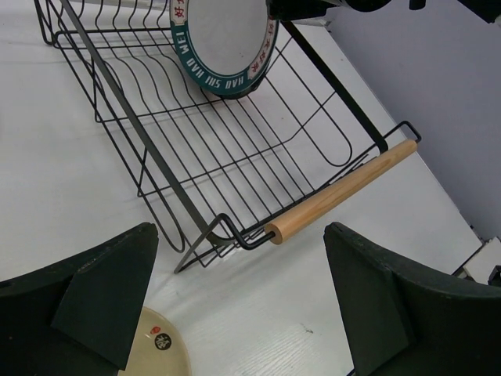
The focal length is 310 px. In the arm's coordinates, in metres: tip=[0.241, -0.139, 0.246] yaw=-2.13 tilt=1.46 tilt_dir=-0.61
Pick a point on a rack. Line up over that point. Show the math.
Rack: at (216, 166)
Going straight down, the gripper lands at: (158, 312)
Error right in the image ≈ 0.054 m
Error up in the image ≈ 0.212 m
Image right, in the arm's axes = (cos(yaw), sin(yaw)) = (cos(-2.13), sin(-2.13)) = (-0.531, -0.848)
Image up, in the arm's axes = (-sin(yaw), cos(yaw)) = (0.848, -0.531)
Move = error right × image right + error up × image up = 0.054 × (-0.531, -0.848) + 0.212 × (0.848, -0.531) = (0.151, -0.158) m
New position = tip + move = (0.241, -0.139) + (0.151, -0.158) = (0.392, -0.297) m
Distance to move = √(0.151² + (-0.158)²) = 0.219 m
Lined up to begin with (within 0.02 m)? 0.219 ≥ 0.02, so no
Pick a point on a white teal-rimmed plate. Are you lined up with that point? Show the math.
White teal-rimmed plate: at (225, 38)
Going straight down, the gripper lands at: (158, 312)
Error right in the image ≈ 0.024 m
Error up in the image ≈ 0.376 m
Image right, in the arm's axes = (cos(yaw), sin(yaw)) = (cos(-2.13), sin(-2.13)) = (-0.531, -0.848)
Image up, in the arm's axes = (-sin(yaw), cos(yaw)) = (0.848, -0.531)
Move = error right × image right + error up × image up = 0.024 × (-0.531, -0.848) + 0.376 × (0.848, -0.531) = (0.306, -0.220) m
New position = tip + move = (0.241, -0.139) + (0.306, -0.220) = (0.547, -0.359) m
Distance to move = √(0.306² + (-0.220)²) = 0.377 m
Lined up (within 0.02 m)? 0.377 ≥ 0.02, so no
